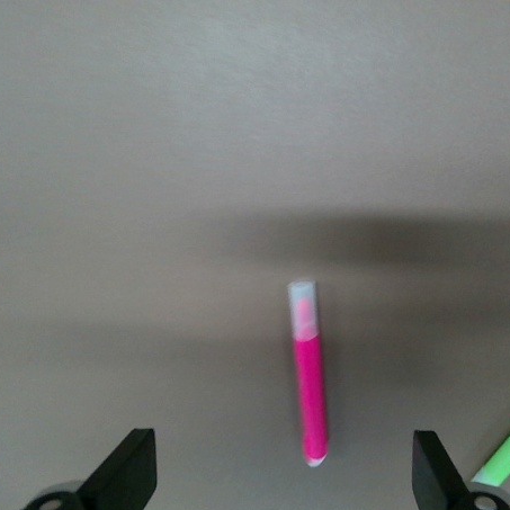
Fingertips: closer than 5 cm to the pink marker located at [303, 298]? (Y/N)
N

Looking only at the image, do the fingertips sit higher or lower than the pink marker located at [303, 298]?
lower

